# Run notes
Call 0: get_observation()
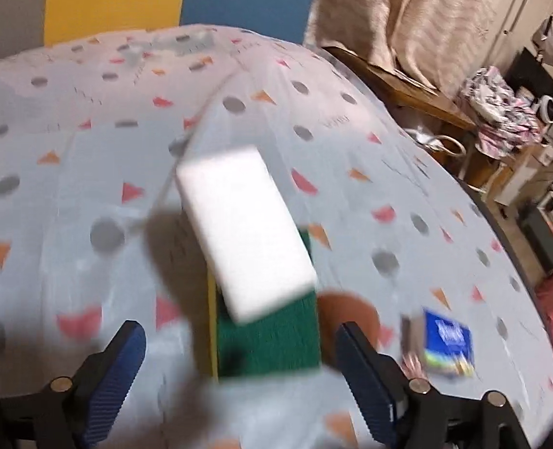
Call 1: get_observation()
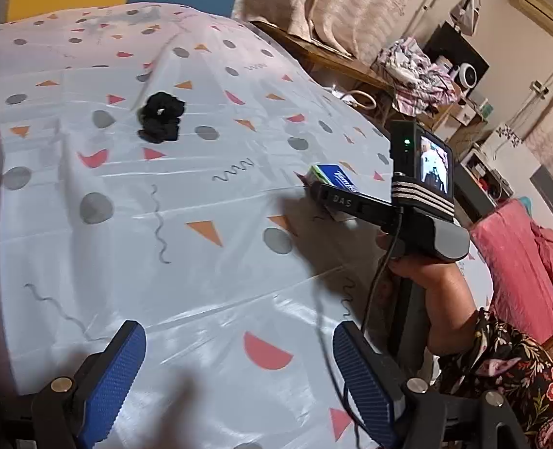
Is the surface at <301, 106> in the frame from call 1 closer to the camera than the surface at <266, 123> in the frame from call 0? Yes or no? No.
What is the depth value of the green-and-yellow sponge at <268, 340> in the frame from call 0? 17.5 cm.
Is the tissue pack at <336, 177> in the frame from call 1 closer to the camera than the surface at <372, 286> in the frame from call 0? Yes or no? No.
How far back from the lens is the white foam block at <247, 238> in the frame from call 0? 17.0 cm.
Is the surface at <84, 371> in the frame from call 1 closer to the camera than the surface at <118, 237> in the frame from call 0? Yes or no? Yes.
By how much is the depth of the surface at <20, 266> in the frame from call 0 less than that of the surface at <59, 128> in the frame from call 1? 7.0 cm.
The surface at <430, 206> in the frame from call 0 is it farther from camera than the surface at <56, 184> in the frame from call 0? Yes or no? Yes.
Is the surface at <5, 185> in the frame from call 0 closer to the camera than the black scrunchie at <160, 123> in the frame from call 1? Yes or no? Yes.
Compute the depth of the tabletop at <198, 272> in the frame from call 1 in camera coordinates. 22.1 cm.
